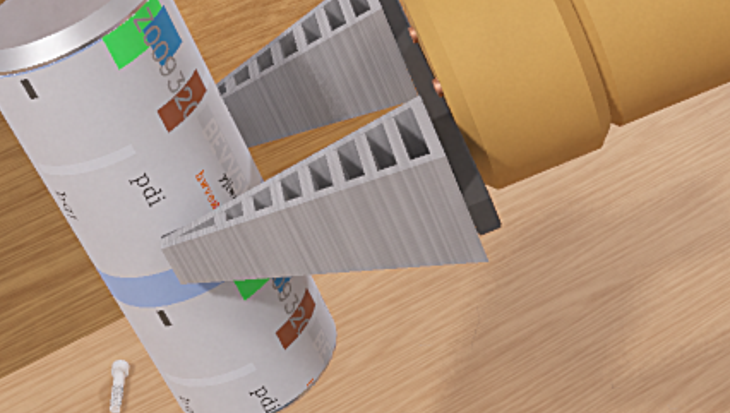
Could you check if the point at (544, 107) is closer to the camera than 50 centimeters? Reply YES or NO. YES.
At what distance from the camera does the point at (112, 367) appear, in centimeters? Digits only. 59.1
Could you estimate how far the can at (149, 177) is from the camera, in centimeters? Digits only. 32.7
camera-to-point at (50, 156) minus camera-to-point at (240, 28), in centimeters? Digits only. -157.4
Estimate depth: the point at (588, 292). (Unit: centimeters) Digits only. 60.9
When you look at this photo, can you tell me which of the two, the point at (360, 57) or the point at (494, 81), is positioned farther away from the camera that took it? point at (360, 57)
